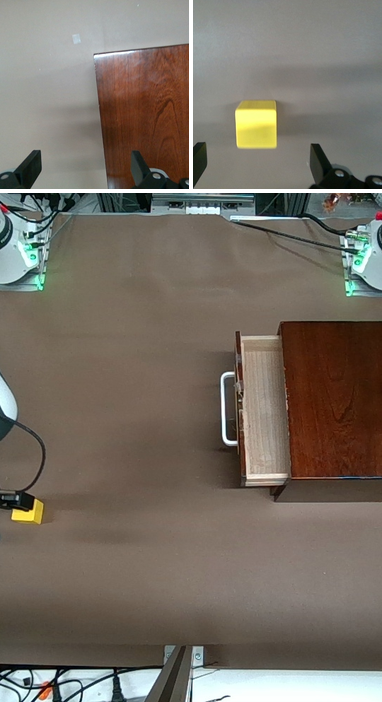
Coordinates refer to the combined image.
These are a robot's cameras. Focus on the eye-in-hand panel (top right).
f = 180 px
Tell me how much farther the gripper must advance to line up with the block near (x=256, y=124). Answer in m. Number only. 0.050
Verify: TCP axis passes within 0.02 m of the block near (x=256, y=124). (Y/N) Y
